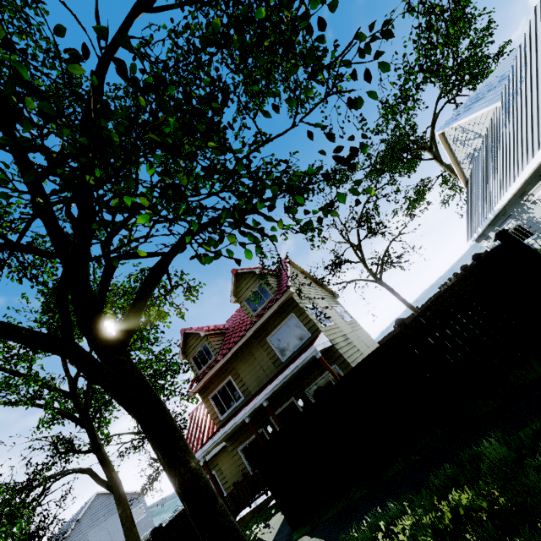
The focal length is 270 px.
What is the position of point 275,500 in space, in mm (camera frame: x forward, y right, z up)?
(7434, 151, -6307)

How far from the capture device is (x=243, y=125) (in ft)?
27.7

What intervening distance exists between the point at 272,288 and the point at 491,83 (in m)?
17.2

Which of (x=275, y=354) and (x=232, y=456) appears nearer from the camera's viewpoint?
(x=275, y=354)

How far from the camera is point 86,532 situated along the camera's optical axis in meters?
30.2

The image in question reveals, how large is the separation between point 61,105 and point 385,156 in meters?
20.9

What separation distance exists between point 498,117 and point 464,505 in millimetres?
15838

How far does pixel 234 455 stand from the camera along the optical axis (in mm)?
13852

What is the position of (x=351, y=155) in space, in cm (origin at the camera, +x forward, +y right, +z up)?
(304, 91, 130)

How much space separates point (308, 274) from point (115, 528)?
3914cm

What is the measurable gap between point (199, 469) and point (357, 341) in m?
12.0

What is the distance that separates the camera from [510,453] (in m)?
3.71

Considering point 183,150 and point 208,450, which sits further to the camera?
point 208,450

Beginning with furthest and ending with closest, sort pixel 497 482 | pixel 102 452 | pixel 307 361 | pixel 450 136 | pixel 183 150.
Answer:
1. pixel 450 136
2. pixel 102 452
3. pixel 307 361
4. pixel 183 150
5. pixel 497 482

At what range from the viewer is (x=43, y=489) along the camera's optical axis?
16188 millimetres

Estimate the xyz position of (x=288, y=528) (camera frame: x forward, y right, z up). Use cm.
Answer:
(751, 50, -717)

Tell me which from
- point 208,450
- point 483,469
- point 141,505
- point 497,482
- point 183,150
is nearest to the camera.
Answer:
point 497,482

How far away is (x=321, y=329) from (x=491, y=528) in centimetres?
961

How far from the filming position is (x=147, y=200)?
360cm

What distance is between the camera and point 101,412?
19344 millimetres

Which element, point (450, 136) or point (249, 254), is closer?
point (249, 254)

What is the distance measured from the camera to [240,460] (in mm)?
13648

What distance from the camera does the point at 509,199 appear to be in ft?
40.5
